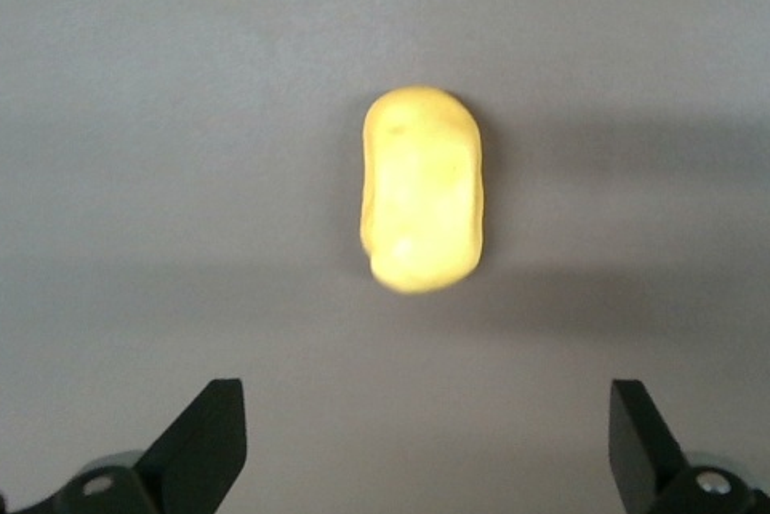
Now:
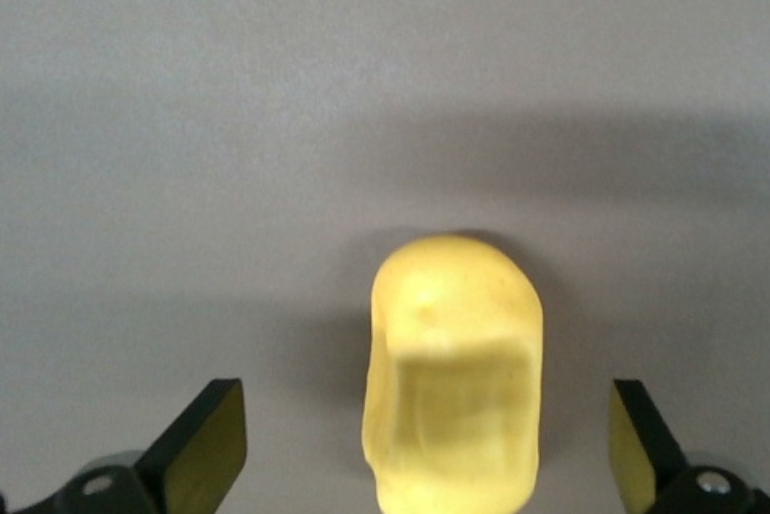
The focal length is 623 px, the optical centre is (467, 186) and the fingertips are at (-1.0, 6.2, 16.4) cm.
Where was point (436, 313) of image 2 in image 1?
[403, 128]
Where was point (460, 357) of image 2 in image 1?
[419, 155]
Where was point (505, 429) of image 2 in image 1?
[452, 212]
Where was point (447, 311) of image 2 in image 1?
[411, 127]
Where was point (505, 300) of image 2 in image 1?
[450, 120]
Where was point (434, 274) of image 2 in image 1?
[403, 104]
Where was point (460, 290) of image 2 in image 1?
[419, 113]
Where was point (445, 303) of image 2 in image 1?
[410, 122]
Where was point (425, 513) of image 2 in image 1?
[405, 265]
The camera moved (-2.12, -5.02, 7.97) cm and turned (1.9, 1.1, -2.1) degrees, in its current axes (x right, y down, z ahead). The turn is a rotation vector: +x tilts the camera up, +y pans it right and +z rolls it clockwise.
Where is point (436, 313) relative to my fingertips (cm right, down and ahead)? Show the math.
In image 1: (403, 128)
Lens distortion: small
Without the rotation = (403, 128) rotated by (-1.9, -1.1, 2.1) degrees = (393, 146)
Shift in y = 146 - 313 = -167 px
Pixels from centre = 146 - 186 = -40 px
Depth = (focal length × move down - pixels from centre × move ahead) / shift = (623 × (-5.02) - (-40) × 7.97) / (-167) = (-3127.46 - (-318.8)) / (-167) = -2808.66 / (-167) = 16.8 cm
Right of the camera = (x - centre x) × depth / focal length = (436 - 467) × 16.8 / 623 = -0.8 cm
Down from the camera = (y - centre y) × depth / focal length = (313 - 186) × 16.8 / 623 = 3.4 cm
Offset = (right, down, depth) - fingertips = (-0.8, 3.4, 16.8) - (-1.0, 6.2, 16.4) = (0.2, -2.8, 0.4) cm
Between the fingers? no
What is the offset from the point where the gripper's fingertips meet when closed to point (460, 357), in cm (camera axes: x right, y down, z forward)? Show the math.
In image 1: (419, 155)
Lens distortion: small
Without the rotation = (419, 155) rotated by (-1.9, -1.1, 2.1) degrees = (408, 174)
Shift in y = 174 - 357 = -183 px
Pixels from centre = 174 - 186 = -12 px
Depth = (focal length × move down - pixels from centre × move ahead) / shift = (623 × (-5.02) - (-12) × 7.97) / (-183) = (-3127.46 - (-95.64)) / (-183) = -3031.82 / (-183) = 16.6 cm
Right of the camera = (x - centre x) × depth / focal length = (460 - 467) × 16.6 / 623 = -0.2 cm
Down from the camera = (y - centre y) × depth / focal length = (357 - 186) × 16.6 / 623 = 4.6 cm
Offset = (right, down, depth) - fingertips = (-0.2, 4.6, 16.6) - (-1.0, 6.2, 16.4) = (0.8, -1.6, 0.2) cm
Between the fingers? maybe
